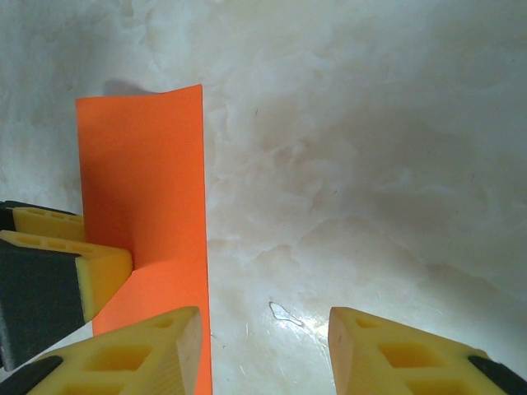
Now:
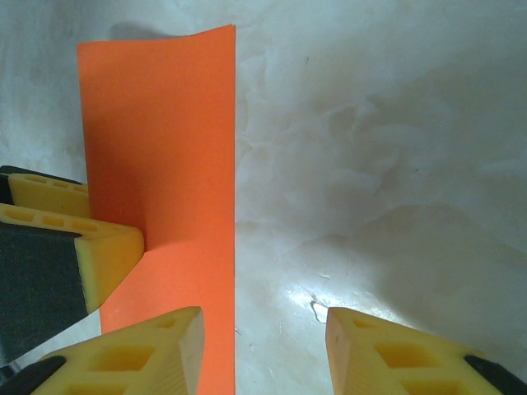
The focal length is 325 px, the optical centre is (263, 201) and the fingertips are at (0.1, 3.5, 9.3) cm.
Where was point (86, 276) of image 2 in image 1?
[84, 290]
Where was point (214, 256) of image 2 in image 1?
[191, 271]
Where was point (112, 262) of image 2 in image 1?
[105, 279]
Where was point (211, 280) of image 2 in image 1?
[190, 292]
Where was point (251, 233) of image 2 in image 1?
[221, 248]
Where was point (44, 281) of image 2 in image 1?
[49, 295]
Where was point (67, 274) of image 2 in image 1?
[68, 288]
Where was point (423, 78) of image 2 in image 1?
[334, 126]
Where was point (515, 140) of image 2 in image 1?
[394, 169]
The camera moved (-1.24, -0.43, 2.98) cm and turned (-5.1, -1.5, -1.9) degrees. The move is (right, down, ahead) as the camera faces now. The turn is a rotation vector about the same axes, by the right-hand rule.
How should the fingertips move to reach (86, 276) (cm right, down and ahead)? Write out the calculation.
Match in image 1: (84, 290)
Lens distortion: small
With the camera's turn undone = (84, 290) rotated by (5.1, 1.5, 1.9) degrees = (96, 253)
Disparity in y = 253 - 276 = -23 px
Pixels from centre = 253 - 201 = 52 px
Depth = (focal length · move down - pixels from centre · move ahead) / disparity = (325 · (-0.43) - 52 · 2.98) / (-23) = (-139.75 - 154.96) / (-23) = -294.71 / (-23) = 12.8 cm
Right of the camera = (x - centre x) · depth / focal length = (86 - 263) · 12.8 / 325 = -7.0 cm
Down from the camera = (y - centre y) · depth / focal length = (276 - 201) · 12.8 / 325 = 3.0 cm
Offset = (right, down, depth) - fingertips = (-7.0, 3.0, 12.8) - (0.1, 3.5, 9.3) = (-7.1, -0.5, 3.5) cm
If I closed now, would that point be between the fingertips? no
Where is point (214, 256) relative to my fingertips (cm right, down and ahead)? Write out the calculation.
Match in image 1: (191, 271)
Lens distortion: small
With the camera's turn undone = (191, 271) rotated by (5.1, 1.5, 1.9) degrees = (199, 239)
Disparity in y = 239 - 256 = -17 px
Pixels from centre = 239 - 201 = 38 px
Depth = (focal length · move down - pixels from centre · move ahead) / disparity = (325 · (-0.43) - 38 · 2.98) / (-17) = (-139.75 - 113.24) / (-17) = -252.99 / (-17) = 14.9 cm
Right of the camera = (x - centre x) · depth / focal length = (214 - 263) · 14.9 / 325 = -2.2 cm
Down from the camera = (y - centre y) · depth / focal length = (256 - 201) · 14.9 / 325 = 2.5 cm
Offset = (right, down, depth) - fingertips = (-2.2, 2.5, 14.9) - (0.1, 3.5, 9.3) = (-2.3, -1.0, 5.6) cm
If I closed now, would that point be between the fingertips? no
